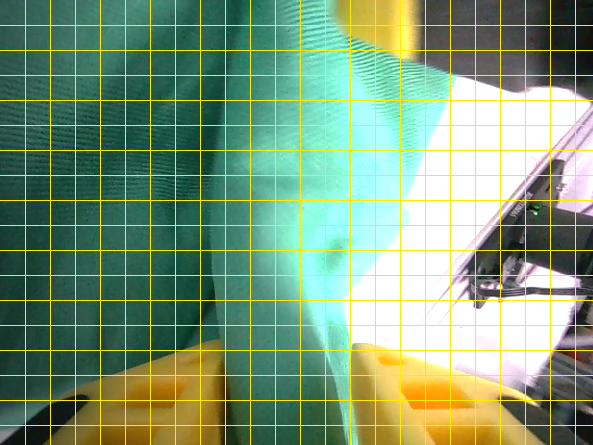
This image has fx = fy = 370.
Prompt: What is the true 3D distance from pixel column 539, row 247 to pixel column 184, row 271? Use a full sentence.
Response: Going straight from pixel column 539, row 247 to pixel column 184, row 271 covers 36.7 cm.

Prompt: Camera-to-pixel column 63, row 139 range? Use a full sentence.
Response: The distance from the camera to pixel column 63, row 139 is 9.7 cm.

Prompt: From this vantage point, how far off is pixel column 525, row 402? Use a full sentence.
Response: From the lens, pixel column 525, row 402 is about 6.2 cm away.

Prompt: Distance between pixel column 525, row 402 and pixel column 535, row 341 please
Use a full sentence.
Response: Pixel column 525, row 402 and pixel column 535, row 341 are 73.7 cm apart.

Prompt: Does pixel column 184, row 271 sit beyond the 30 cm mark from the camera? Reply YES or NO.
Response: NO

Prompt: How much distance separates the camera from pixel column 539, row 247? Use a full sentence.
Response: The camera depth at pixel column 539, row 247 is 36.0 cm.

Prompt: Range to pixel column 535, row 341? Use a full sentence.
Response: Looking through the camera, pixel column 535, row 341 is about 65.2 cm away.

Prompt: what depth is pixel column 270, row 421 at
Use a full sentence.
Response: The image puts pixel column 270, row 421 at a depth of 7.5 cm.

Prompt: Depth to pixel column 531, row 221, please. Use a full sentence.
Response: The camera sees pixel column 531, row 221 at a depth of 36.5 cm.

